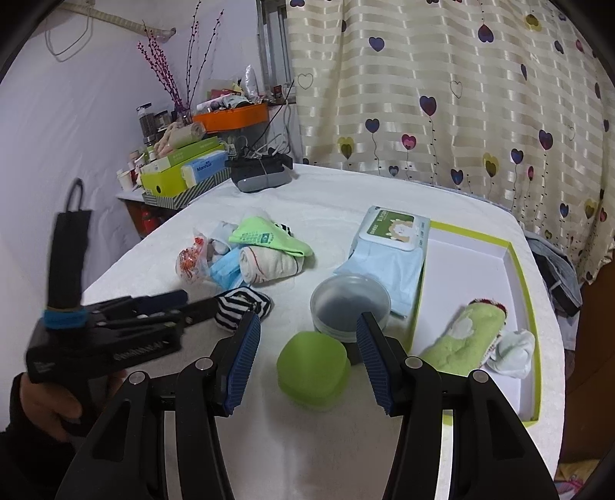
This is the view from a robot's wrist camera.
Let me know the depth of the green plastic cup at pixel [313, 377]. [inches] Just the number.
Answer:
5.8
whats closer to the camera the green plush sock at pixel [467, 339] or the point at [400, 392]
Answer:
point at [400, 392]
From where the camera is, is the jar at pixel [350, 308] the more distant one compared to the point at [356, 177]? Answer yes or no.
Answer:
no
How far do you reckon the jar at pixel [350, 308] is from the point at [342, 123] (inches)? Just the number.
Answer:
25.2
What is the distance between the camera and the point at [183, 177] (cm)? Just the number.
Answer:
60.0
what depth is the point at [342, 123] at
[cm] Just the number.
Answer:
63.9
